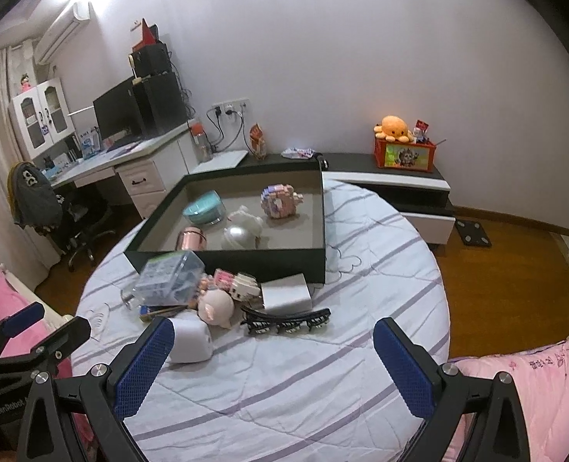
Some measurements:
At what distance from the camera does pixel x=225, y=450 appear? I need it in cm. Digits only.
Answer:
13.3
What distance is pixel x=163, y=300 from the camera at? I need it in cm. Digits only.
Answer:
23.0
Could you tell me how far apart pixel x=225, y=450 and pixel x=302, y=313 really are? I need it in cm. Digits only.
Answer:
15.6
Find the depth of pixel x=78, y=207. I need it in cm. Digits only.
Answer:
134.4
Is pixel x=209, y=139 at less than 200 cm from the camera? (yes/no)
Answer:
yes
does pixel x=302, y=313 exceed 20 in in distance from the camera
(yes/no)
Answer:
no
